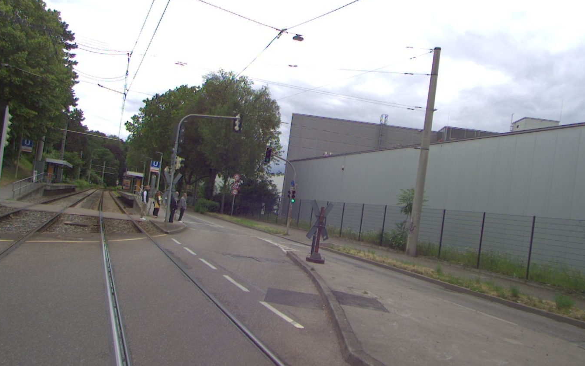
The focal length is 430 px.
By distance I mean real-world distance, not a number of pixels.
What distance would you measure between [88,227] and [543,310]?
617 inches

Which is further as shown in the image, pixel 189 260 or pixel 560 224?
pixel 560 224

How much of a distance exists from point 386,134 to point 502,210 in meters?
28.0

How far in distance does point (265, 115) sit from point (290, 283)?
4336 centimetres

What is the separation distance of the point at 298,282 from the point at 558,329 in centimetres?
577

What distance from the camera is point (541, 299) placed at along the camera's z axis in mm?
12247

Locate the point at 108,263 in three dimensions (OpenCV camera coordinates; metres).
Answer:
(-3.62, 1.54, 8.36)

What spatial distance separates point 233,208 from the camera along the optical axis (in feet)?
181

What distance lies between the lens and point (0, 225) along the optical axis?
1361 centimetres

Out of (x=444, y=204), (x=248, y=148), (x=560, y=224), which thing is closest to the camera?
(x=560, y=224)

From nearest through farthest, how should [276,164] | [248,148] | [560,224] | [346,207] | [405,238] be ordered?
[560,224], [405,238], [346,207], [248,148], [276,164]

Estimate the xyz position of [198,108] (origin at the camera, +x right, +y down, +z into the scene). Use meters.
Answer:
(-11.48, -8.68, 52.77)

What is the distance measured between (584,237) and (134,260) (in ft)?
61.6

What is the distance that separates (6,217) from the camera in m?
15.6

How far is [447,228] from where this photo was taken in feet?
85.1

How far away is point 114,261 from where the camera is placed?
863 cm

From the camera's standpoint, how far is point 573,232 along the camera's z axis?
19.0 meters

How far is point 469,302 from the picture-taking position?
11363 millimetres

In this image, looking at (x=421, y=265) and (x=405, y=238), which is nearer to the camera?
(x=421, y=265)

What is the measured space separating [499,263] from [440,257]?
272 centimetres

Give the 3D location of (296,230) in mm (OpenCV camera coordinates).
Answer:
(340, 3941, 36675)

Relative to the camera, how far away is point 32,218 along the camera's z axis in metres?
17.2

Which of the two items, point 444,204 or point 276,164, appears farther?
point 276,164
